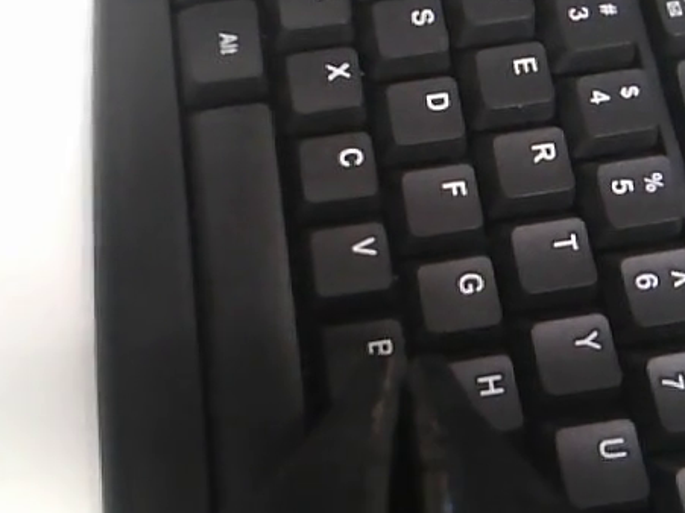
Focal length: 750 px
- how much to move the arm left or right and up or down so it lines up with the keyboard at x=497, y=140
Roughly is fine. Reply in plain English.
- Roughly 0.02 meters right and 0.04 meters up.
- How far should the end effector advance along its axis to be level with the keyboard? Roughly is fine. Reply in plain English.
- 0.04 meters along the approach axis.
